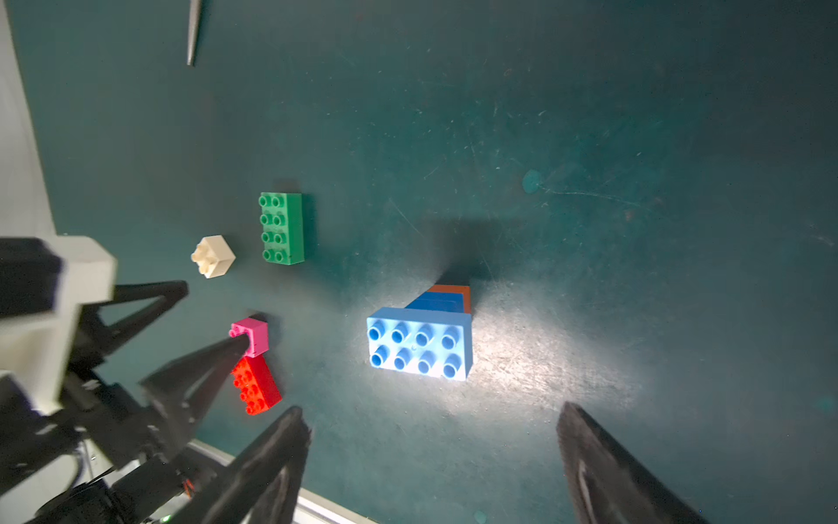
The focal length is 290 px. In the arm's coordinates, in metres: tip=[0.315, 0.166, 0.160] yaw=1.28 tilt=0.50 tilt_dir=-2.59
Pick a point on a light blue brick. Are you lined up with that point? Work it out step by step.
Light blue brick: at (446, 328)
Going straight down, the gripper lands at: (498, 300)
Error right in the image ≈ -0.017 m
Error up in the image ≈ 0.002 m
Image right, in the arm's axes = (cos(yaw), sin(yaw)) = (cos(1.28), sin(1.28)) = (0.287, 0.958)
Image up, in the arm's axes = (-sin(yaw), cos(yaw)) = (-0.958, 0.287)
Move = error right · image right + error up · image up = -0.017 · (0.287, 0.958) + 0.002 · (-0.958, 0.287) = (-0.007, -0.016) m
New position = tip + move = (0.315, 0.166) + (-0.007, -0.016) = (0.308, 0.150) m
Distance to move = √((-0.007)² + (-0.016)²) = 0.017 m
Lined up (within 0.02 m)? 0.017 < 0.02, so yes
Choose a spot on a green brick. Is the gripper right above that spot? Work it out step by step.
Green brick: at (280, 219)
Going straight down, the gripper lands at: (498, 300)
Error right in the image ≈ -0.203 m
Error up in the image ≈ 0.057 m
Image right, in the arm's axes = (cos(yaw), sin(yaw)) = (cos(1.28), sin(1.28)) = (0.287, 0.958)
Image up, in the arm's axes = (-sin(yaw), cos(yaw)) = (-0.958, 0.287)
Move = error right · image right + error up · image up = -0.203 · (0.287, 0.958) + 0.057 · (-0.958, 0.287) = (-0.113, -0.178) m
New position = tip + move = (0.315, 0.166) + (-0.113, -0.178) = (0.202, -0.012) m
Distance to move = √((-0.113)² + (-0.178)²) = 0.211 m
Lined up (within 0.02 m)? 0.211 ≥ 0.02, so no
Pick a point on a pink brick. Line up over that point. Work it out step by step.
Pink brick: at (260, 343)
Going straight down, the gripper lands at: (498, 300)
Error right in the image ≈ -0.263 m
Error up in the image ≈ -0.074 m
Image right, in the arm's axes = (cos(yaw), sin(yaw)) = (cos(1.28), sin(1.28)) = (0.287, 0.958)
Image up, in the arm's axes = (-sin(yaw), cos(yaw)) = (-0.958, 0.287)
Move = error right · image right + error up · image up = -0.263 · (0.287, 0.958) + (-0.074) · (-0.958, 0.287) = (-0.005, -0.273) m
New position = tip + move = (0.315, 0.166) + (-0.005, -0.273) = (0.310, -0.107) m
Distance to move = √((-0.005)² + (-0.273)²) = 0.273 m
Already lined up (within 0.02 m)? 0.273 ≥ 0.02, so no
